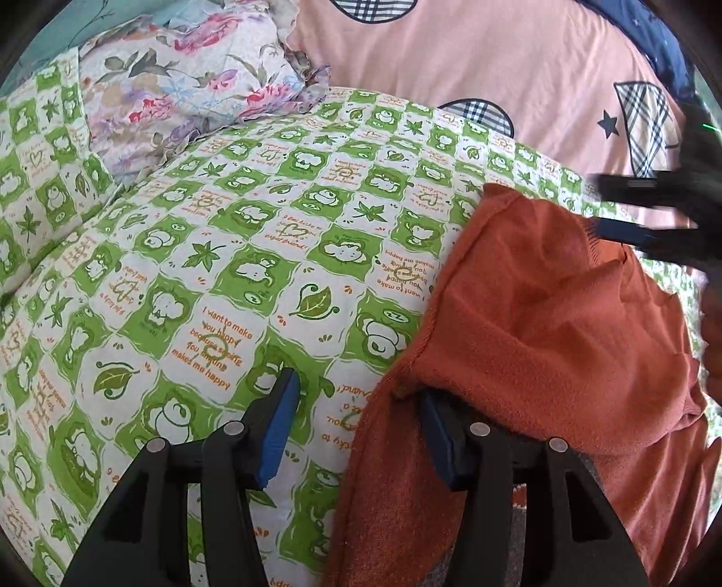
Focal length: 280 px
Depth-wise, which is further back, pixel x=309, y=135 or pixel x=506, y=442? pixel x=309, y=135
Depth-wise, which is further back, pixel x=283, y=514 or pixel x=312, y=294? pixel x=312, y=294
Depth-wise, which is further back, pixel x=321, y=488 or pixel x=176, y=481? pixel x=321, y=488
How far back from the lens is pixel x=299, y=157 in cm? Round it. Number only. 24
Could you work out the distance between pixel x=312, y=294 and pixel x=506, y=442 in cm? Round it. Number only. 12
